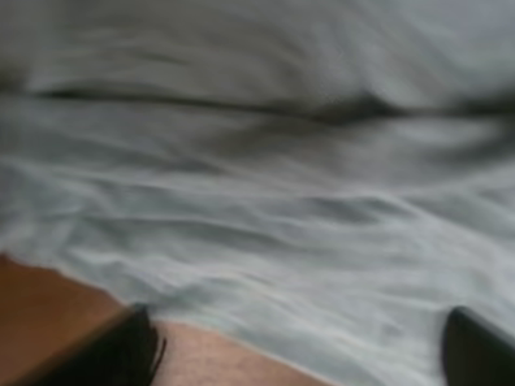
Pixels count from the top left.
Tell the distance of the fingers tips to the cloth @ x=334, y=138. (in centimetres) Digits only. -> 9.0
